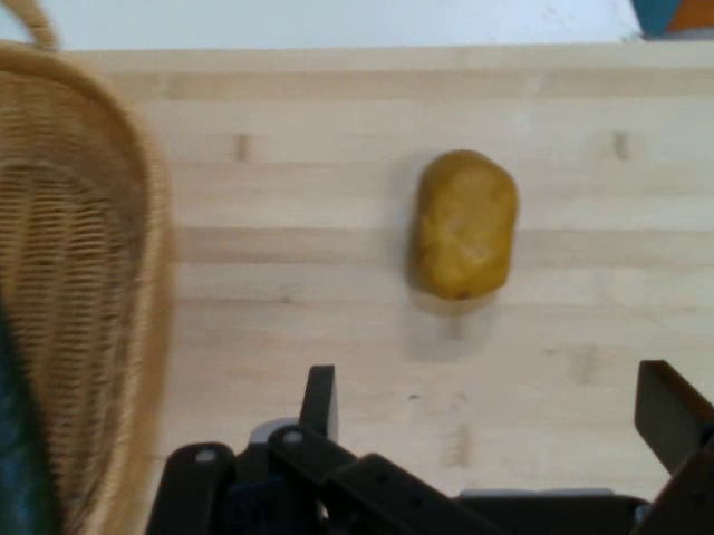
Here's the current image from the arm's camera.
Prompt: Would the spot at pixel [454, 166] be more than 6.3 inches from the camera in this shot? Reply YES or NO.
Response: YES.

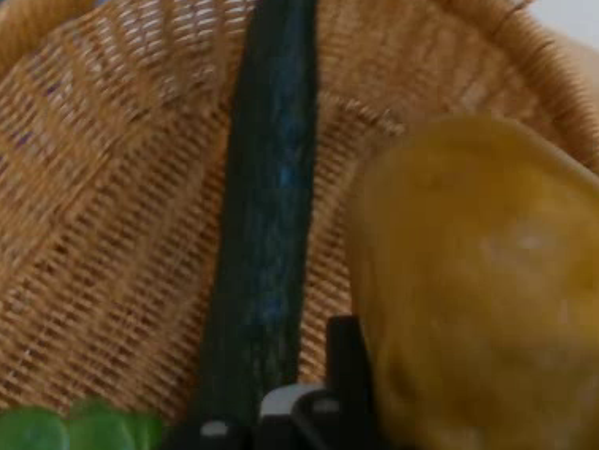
Prompt: Would the spot at pixel [362, 362] be more than 10 inches from the camera in this shot? Reply YES or NO.
Response: NO.

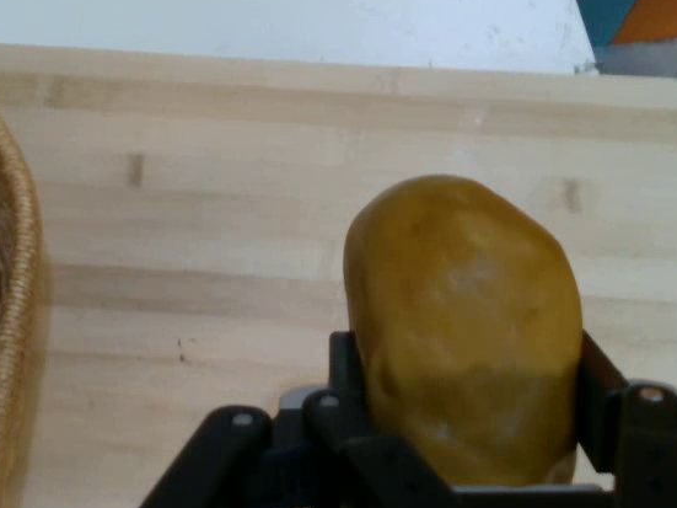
Prompt: Would the spot at pixel [97, 182] be more than 40 inches from the camera in this shot? Reply YES or NO.
Response: NO.

